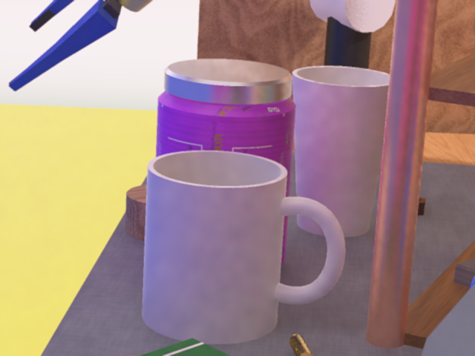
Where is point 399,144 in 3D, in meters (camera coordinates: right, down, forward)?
(0.085, -0.017, 0.643)

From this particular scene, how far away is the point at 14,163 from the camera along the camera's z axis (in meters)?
4.32

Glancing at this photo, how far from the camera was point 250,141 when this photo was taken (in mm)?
730

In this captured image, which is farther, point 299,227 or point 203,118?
point 299,227

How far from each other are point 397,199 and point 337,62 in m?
0.48

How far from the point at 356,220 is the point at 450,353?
1.595 feet

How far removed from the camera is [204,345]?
57.3cm

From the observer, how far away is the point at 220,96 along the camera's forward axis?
2.374 feet

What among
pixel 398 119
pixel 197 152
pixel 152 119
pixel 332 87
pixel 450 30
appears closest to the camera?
pixel 398 119

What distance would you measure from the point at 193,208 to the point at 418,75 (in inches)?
5.40

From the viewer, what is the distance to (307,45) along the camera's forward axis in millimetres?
1178

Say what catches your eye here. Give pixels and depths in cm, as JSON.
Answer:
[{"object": "cup", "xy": [339, 142], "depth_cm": 83.2}]

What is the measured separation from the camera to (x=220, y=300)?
659 millimetres

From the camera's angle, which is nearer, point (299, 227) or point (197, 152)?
point (197, 152)

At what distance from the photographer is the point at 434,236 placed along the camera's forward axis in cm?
87.1

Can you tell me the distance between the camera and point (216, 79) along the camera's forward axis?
0.73 meters

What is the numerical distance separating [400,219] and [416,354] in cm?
7.7

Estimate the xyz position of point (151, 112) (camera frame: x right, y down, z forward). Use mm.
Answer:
(-367, -281, 5222)
